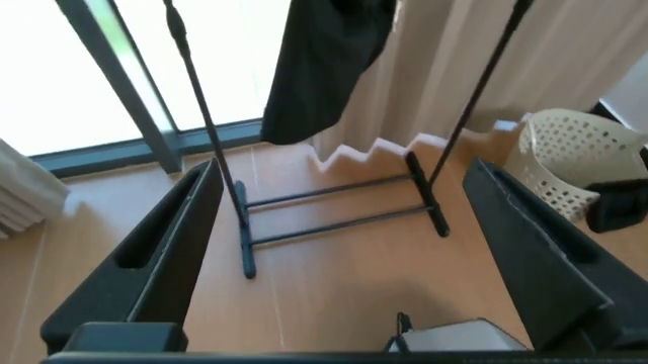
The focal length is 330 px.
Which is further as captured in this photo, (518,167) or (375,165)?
(375,165)

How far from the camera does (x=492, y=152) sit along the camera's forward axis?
4.935 ft

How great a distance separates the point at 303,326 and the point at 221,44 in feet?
3.33

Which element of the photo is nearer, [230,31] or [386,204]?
[230,31]

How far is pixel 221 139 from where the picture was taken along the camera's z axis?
57.01 inches

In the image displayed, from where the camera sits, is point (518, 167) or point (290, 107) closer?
point (290, 107)

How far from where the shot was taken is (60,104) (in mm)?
1179

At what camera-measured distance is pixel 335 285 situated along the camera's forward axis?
1155mm

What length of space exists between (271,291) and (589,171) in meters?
1.30

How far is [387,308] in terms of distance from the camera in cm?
111.5

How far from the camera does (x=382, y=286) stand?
1157mm

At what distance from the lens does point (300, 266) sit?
1190mm

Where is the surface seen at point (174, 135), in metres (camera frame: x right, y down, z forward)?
(-0.625, -0.198, 1.396)

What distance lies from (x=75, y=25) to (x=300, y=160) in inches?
34.35

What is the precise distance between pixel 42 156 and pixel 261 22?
1070mm

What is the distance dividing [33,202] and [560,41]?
197.0cm

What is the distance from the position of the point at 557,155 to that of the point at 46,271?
2.00 m

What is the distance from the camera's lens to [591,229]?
1104mm

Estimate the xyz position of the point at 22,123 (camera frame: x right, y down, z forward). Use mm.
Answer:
(-1105, -217, 1207)

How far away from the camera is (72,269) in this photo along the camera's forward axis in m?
1.16

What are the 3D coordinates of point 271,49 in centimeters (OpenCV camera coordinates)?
(-19.2, -50.8, 125.4)
